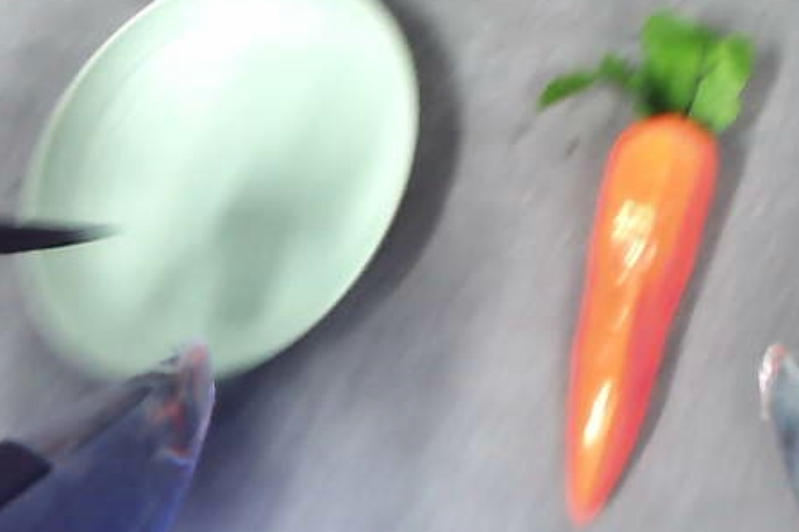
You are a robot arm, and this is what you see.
Input: Range to the green plate at x=235, y=131? Measure in centimetres.
Output: 39.8
Input: Estimate the distance between the fingertips and the carrot at x=660, y=181. Measure in centimetres.
Output: 16.9
Input: Would you say the green plate at x=235, y=131 is left or right of the gripper?
Output: left
